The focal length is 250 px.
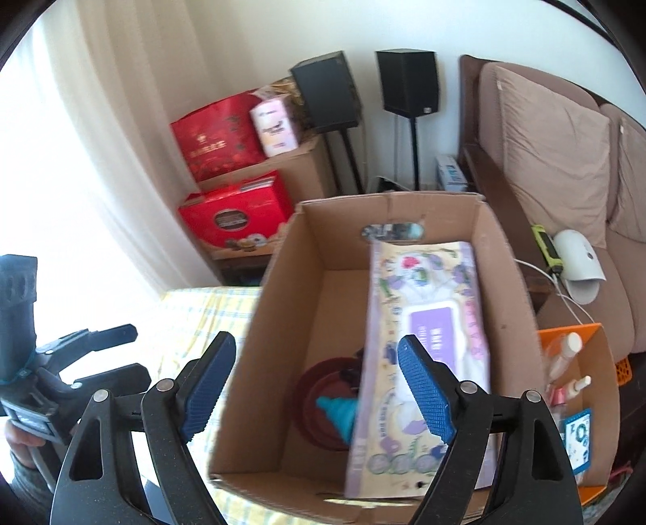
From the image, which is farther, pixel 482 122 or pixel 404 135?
pixel 404 135

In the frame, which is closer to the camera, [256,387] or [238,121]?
[256,387]

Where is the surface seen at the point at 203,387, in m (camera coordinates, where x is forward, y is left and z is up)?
(0.072, 0.039, -0.041)

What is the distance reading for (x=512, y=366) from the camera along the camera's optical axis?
167 millimetres

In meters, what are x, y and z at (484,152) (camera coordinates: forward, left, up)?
(0.648, -0.579, 0.400)

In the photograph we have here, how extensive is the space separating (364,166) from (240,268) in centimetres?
59.6

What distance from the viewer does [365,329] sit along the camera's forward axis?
13.32 inches

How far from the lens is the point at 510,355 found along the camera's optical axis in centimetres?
17.6

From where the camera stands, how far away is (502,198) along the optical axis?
0.47 meters

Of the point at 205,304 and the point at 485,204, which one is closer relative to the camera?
the point at 485,204

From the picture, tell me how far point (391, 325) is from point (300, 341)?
124 millimetres

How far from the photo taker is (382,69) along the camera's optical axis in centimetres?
56.5

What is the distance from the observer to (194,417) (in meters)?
0.06

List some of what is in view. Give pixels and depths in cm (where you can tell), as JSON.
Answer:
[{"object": "brown sofa", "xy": [557, 154]}, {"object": "orange-rimmed carton", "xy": [586, 331]}, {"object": "dark red round dish", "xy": [307, 413], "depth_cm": 27.1}]

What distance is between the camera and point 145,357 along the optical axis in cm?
40.3

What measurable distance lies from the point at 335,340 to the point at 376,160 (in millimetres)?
815

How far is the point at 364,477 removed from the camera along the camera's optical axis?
0.528 feet

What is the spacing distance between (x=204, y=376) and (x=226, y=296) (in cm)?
40.1
